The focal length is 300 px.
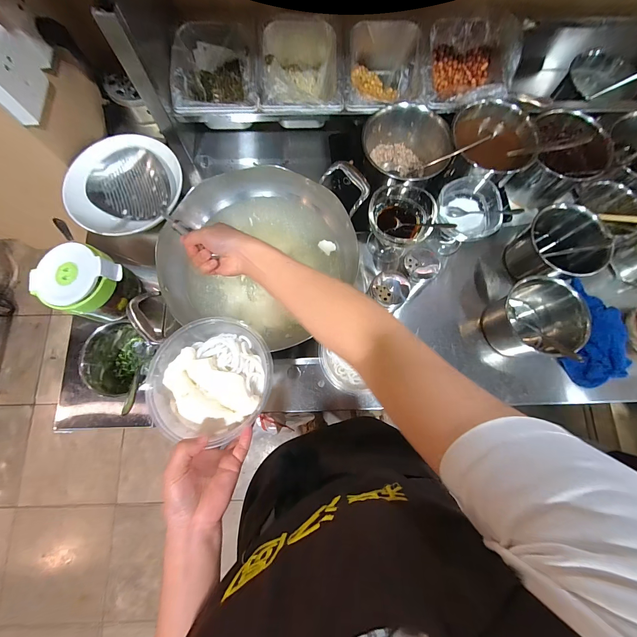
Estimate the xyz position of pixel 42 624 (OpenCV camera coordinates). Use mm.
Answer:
(-1049, 1165, 1133)

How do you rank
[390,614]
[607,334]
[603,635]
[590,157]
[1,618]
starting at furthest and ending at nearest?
[1,618] > [590,157] > [607,334] > [390,614] > [603,635]

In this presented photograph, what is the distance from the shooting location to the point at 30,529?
3.789 feet

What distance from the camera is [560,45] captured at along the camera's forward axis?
0.853 m

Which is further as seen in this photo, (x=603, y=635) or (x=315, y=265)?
(x=315, y=265)

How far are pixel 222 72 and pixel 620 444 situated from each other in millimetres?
1949

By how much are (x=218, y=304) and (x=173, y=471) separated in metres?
0.341

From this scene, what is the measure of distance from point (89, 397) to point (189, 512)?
0.392 m

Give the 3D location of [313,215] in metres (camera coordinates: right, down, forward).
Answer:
(-0.011, -0.210, 0.605)

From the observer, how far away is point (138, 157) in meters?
0.585

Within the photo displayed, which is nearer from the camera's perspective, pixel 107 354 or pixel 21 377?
pixel 107 354

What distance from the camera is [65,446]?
1.206 m

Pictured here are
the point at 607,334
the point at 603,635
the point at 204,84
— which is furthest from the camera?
the point at 204,84

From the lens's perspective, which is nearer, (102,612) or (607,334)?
(607,334)

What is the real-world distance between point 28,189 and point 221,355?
60.41 inches

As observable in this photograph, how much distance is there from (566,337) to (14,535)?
1909 millimetres

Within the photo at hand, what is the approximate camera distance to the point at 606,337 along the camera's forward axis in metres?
0.508

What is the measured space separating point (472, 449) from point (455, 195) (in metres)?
0.509

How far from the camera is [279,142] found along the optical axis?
29.94 inches

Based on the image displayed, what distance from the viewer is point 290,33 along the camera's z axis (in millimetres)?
594

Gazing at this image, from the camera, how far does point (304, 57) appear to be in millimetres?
638

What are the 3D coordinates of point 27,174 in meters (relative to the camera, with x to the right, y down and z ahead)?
(-1.211, -0.598, 1.237)

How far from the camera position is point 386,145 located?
0.628 m
